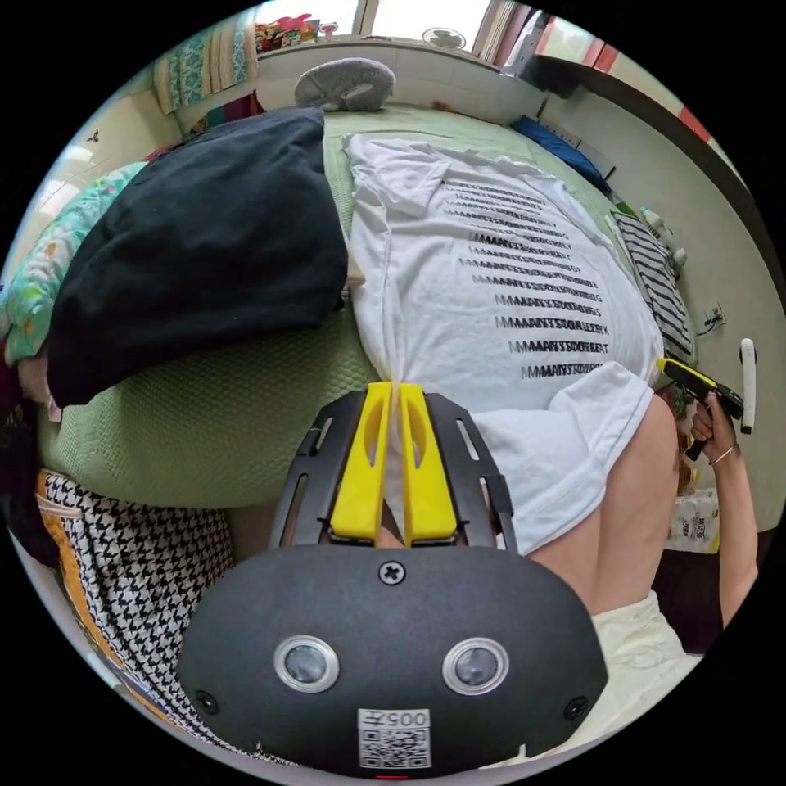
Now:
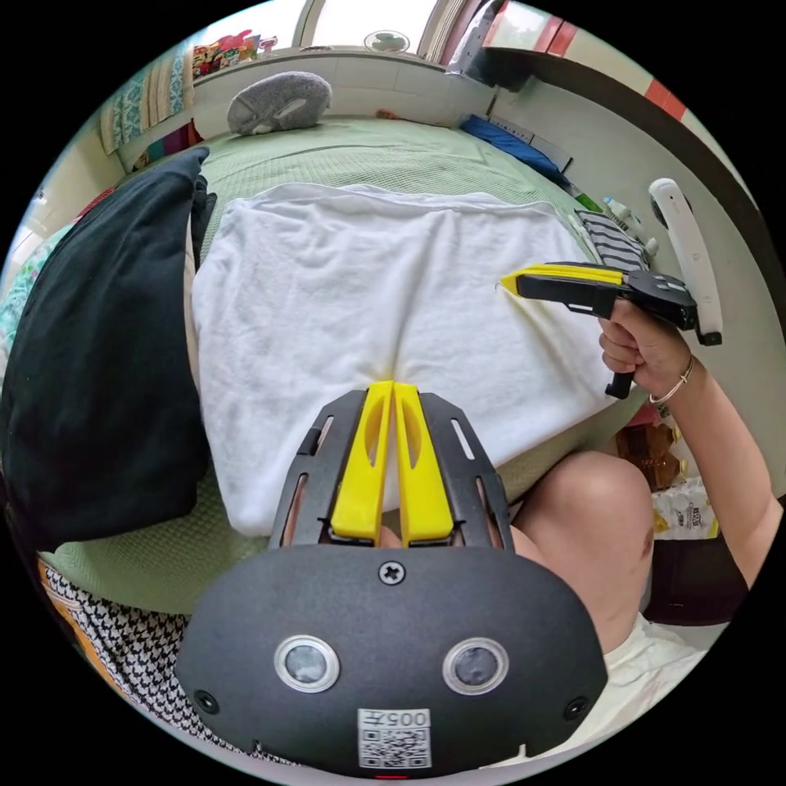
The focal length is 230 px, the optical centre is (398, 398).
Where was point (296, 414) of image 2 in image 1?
[409, 294]
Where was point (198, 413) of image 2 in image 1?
[348, 265]
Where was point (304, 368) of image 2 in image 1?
[414, 268]
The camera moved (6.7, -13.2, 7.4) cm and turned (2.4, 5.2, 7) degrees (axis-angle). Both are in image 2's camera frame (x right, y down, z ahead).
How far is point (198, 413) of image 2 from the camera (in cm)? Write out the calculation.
In image 1: (348, 265)
Lens distortion: too large to triangulate
Depth ≈ 13.8 cm
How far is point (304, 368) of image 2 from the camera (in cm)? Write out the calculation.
In image 1: (414, 268)
Lens distortion: too large to triangulate
Depth ≈ 21.2 cm
